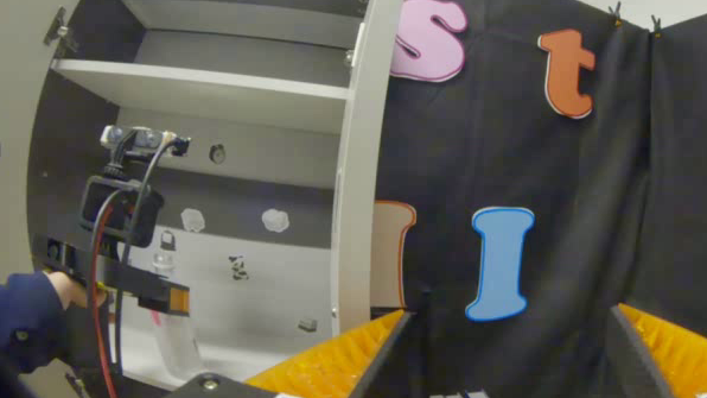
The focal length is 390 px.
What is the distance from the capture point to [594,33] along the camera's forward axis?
0.736 metres

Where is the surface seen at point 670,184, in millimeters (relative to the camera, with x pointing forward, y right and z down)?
(656, 732, -19)

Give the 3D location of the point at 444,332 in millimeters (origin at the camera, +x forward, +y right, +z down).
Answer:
(778, 176, 336)

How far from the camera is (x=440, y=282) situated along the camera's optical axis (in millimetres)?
769

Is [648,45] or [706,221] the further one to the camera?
[648,45]

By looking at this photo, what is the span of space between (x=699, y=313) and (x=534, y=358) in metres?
0.420

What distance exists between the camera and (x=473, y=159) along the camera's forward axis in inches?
29.49

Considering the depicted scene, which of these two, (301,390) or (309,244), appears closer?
(301,390)

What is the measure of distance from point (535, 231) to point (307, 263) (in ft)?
1.614

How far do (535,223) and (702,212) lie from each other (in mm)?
400

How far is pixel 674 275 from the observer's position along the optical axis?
24.72 inches

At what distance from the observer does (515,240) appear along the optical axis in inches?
29.94

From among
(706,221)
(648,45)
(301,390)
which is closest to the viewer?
(301,390)

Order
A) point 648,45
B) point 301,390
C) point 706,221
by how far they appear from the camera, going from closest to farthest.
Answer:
point 301,390
point 706,221
point 648,45

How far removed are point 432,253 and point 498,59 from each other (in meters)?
0.504

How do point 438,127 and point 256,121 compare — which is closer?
point 256,121

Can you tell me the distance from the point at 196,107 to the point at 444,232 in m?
0.542

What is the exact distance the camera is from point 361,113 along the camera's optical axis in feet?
1.240

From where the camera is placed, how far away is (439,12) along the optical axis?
730 millimetres

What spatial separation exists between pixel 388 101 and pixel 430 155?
14.9 cm

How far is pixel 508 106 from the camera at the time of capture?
2.435 feet

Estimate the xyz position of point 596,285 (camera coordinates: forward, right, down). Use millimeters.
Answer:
(760, 563, 262)

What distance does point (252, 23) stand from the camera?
0.568 metres
